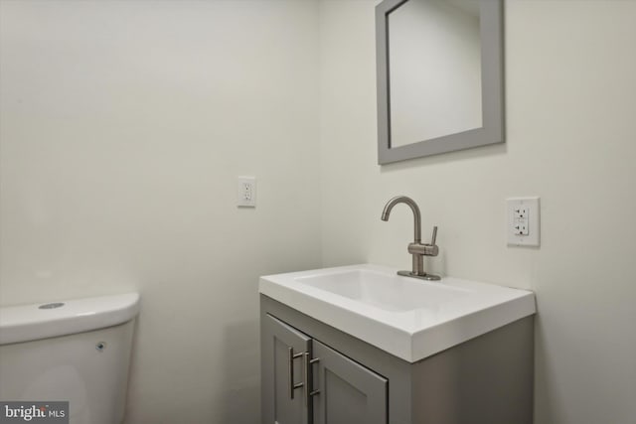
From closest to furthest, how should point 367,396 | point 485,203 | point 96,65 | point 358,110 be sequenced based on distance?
point 367,396 → point 485,203 → point 96,65 → point 358,110

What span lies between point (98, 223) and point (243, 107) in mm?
629

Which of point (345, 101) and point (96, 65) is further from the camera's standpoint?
point (345, 101)

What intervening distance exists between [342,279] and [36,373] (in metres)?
0.83

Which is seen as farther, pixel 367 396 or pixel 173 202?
pixel 173 202

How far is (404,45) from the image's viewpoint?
1.04 m

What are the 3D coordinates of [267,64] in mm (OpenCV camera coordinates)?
(-199, -587, 1270)

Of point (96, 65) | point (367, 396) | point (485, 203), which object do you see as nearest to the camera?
point (367, 396)

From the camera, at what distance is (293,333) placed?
787 mm

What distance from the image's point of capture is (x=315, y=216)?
1.39 meters

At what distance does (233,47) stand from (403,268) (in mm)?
1010

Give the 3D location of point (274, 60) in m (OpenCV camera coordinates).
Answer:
(-0.17, -0.61, 1.29)

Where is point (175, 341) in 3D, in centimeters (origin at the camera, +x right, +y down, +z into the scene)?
(-49, 44, 109)

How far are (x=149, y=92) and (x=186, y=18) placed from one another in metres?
0.30

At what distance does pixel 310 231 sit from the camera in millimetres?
1377

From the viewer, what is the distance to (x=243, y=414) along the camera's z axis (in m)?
1.20

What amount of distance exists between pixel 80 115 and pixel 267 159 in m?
0.60

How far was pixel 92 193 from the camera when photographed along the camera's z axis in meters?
0.97

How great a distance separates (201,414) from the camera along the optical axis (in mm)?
1122

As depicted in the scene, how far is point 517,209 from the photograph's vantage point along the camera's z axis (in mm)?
762

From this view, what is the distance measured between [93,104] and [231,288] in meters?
0.74

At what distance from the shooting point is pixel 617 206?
62 centimetres

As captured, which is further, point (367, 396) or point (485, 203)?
point (485, 203)
